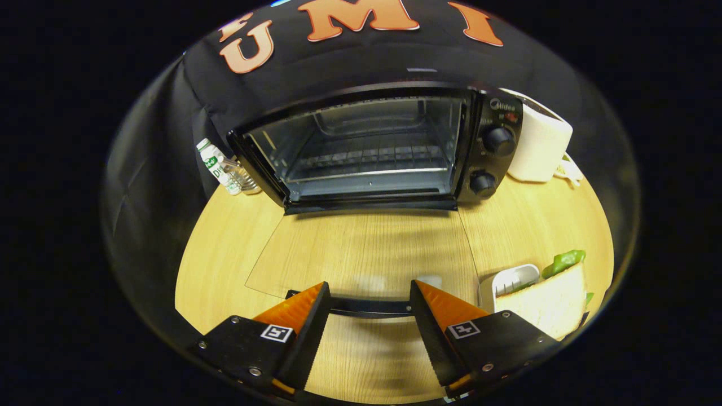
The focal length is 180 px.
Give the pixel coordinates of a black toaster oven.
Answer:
(485,141)

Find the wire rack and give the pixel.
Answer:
(367, 155)

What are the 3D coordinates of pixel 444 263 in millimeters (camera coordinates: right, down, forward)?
(98, 76, 209)

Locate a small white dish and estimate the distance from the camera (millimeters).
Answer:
(510, 278), 145 millimeters

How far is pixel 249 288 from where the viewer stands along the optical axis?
0.234 metres

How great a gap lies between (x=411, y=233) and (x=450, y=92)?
7.88 inches

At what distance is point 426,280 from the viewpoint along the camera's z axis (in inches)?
7.95

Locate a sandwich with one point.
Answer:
(550, 301)

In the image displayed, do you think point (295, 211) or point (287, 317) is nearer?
point (287, 317)

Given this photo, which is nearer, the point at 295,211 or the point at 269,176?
the point at 269,176

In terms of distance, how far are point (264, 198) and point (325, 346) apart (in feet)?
1.128

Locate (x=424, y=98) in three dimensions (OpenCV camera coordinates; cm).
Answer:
(4.9, -10.8, 12.2)

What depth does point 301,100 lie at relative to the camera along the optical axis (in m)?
0.136

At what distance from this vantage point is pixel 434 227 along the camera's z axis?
9.53 inches

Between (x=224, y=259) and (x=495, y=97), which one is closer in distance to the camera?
(x=495, y=97)

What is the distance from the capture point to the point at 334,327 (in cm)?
18.5

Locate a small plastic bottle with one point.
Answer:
(216, 167)

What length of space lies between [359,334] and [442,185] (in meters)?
0.249

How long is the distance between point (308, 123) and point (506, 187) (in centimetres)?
40.8

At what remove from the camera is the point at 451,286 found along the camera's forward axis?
0.189m

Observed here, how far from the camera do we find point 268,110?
0.482ft

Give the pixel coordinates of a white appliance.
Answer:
(538, 149)

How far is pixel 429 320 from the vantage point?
0.084 m
